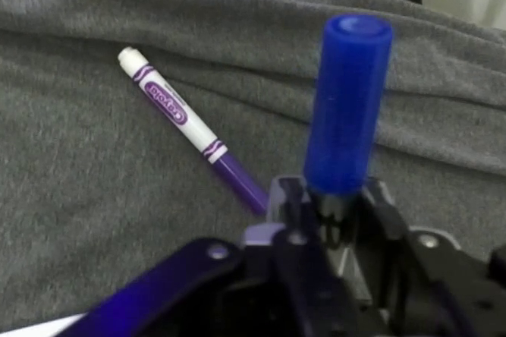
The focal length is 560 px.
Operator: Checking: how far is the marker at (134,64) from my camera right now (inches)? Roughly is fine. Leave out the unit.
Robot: 14
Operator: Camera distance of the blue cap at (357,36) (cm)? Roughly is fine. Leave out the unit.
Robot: 14
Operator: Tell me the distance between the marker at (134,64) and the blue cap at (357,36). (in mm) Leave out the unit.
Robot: 237
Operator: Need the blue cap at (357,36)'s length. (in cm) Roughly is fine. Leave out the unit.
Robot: 5
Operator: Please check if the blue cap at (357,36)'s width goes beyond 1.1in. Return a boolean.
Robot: False
